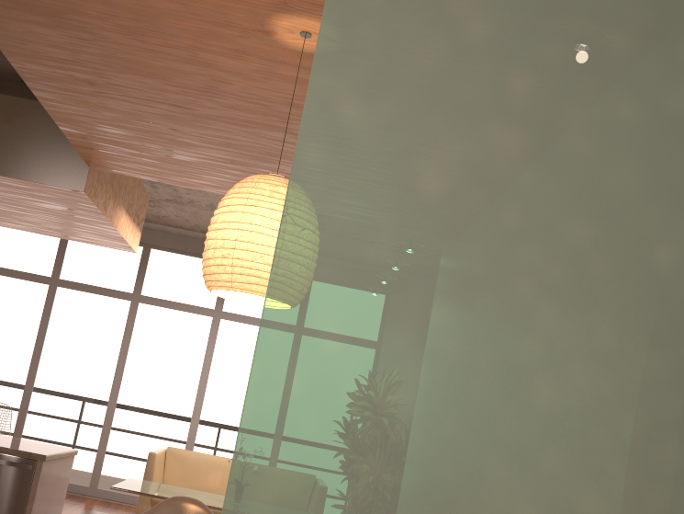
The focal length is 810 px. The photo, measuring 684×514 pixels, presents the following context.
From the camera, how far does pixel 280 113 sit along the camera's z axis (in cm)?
395

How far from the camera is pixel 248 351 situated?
981 centimetres

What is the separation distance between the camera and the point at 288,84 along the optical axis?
359cm

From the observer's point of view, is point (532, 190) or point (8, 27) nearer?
point (532, 190)

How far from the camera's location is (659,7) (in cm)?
21

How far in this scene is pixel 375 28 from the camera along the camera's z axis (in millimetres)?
201

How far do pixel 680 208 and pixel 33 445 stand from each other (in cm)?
530

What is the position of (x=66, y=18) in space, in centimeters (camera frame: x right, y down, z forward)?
(-113, -98, 335)

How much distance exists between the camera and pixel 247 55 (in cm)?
339

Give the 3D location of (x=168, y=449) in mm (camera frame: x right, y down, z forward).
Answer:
(-1830, 2020, 8356)

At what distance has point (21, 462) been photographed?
4.51m

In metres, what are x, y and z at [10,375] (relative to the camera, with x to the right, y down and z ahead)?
(-3.99, 1.42, 9.52)

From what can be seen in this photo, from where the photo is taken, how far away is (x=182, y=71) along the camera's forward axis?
3663 millimetres

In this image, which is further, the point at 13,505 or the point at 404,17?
the point at 13,505

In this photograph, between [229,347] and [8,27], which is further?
[229,347]

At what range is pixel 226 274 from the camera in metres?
2.75

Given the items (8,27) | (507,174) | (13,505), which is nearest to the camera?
(507,174)

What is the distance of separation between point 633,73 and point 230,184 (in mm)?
5219

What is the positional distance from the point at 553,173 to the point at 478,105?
0.02 metres

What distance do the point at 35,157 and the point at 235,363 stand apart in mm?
4703

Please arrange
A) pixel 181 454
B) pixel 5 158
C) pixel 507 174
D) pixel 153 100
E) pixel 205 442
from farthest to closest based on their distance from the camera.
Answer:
pixel 205 442, pixel 181 454, pixel 5 158, pixel 153 100, pixel 507 174

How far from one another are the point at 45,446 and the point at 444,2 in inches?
211

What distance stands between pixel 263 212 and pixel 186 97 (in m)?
1.44
